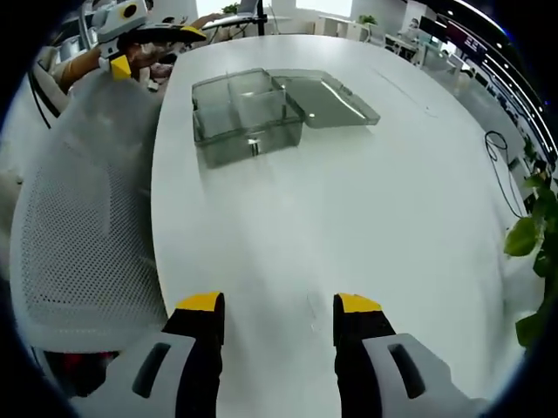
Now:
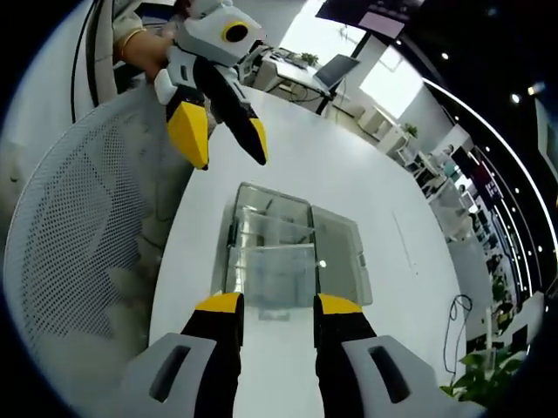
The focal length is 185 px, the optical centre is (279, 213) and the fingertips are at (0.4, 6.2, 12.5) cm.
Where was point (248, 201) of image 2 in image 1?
[205, 96]
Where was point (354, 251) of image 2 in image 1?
[333, 88]
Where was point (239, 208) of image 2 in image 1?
[199, 107]
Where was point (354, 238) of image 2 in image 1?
[328, 80]
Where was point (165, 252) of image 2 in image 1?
[151, 187]
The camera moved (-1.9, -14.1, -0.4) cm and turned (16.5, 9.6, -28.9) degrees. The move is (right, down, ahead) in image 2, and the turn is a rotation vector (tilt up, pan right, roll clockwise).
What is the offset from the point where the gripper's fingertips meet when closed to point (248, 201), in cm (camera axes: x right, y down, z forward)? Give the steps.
Match in image 1: (205, 96)
Lens distortion: too large to triangulate
Depth ≈ 28.6 cm
Right of the camera = (x − centre x) × depth ÷ focal length = (248 − 279) × 28.6 ÷ 185 = -4.8 cm
Down from the camera = (y − centre y) × depth ÷ focal length = (201 − 213) × 28.6 ÷ 185 = -1.9 cm
From the fingertips = (right, down, depth) − fingertips = (-4.8, -1.9, 28.6) − (0.4, 6.2, 12.5) = (-5.2, -8.1, 16.1) cm
Would closing now pinch that exact spot? no
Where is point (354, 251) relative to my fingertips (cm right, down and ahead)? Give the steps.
Match in image 1: (333, 88)
Lens distortion: too large to triangulate
Depth ≈ 30.5 cm
Right of the camera ≈ 13.3 cm
Down from the camera ≈ 6.8 cm
From the fingertips = (right, down, depth) − fingertips = (13.3, 6.8, 30.5) − (0.4, 6.2, 12.5) = (12.9, 0.6, 18.0) cm
Would closing now pinch that exact spot? no
